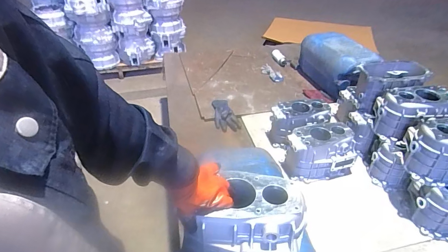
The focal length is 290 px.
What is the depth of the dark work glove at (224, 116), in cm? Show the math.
Endpoints: (224, 99), (224, 132)
Real size ≈ 16.1 cm
Size in the image = 132 - 99 = 33 px
Distance from the camera = focal length · real size / size in the image = 290 · 16.1 / 33 = 141.5 cm
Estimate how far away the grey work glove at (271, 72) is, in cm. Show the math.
Endpoints: (262, 66), (282, 81)
Real size ≈ 15.3 cm
Size in the image = √((282 - 262)² + (81 - 66)²) = 25 px
Distance from the camera = focal length · real size / size in the image = 290 · 15.3 / 25 = 177.5 cm
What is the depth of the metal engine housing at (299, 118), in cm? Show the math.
Endpoints: (266, 135), (327, 103)
Real size ≈ 29.9 cm
Size in the image = √((327 - 266)² + (135 - 103)²) = 69 px
Distance from the camera = focal length · real size / size in the image = 290 · 29.9 / 69 = 125.7 cm
